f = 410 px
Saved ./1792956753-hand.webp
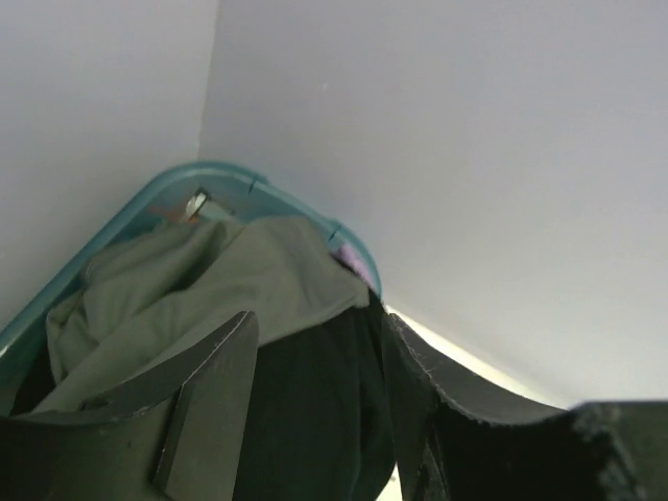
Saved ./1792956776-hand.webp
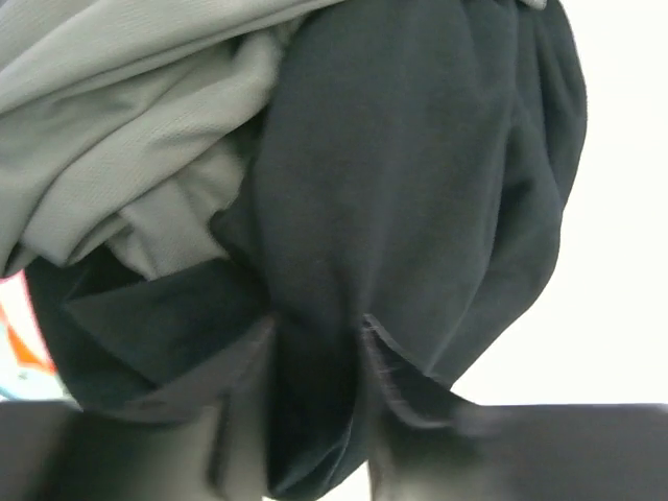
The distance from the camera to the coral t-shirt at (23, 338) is 23.9cm.
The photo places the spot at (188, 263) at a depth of 13.7cm.
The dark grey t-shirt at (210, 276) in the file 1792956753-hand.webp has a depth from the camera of 31.6cm.
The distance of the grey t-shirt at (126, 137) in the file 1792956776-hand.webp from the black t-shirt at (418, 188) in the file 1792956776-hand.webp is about 9.5cm.
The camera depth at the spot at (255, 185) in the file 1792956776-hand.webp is 12.3cm.
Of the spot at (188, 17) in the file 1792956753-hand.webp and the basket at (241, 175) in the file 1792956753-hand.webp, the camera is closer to the spot at (188, 17) in the file 1792956753-hand.webp.
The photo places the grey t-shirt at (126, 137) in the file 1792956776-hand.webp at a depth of 12.2cm.
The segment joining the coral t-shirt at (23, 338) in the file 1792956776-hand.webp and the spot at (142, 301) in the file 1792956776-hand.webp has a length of 17.0cm.
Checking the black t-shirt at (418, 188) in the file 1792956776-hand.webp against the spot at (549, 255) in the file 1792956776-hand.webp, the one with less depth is the black t-shirt at (418, 188) in the file 1792956776-hand.webp.
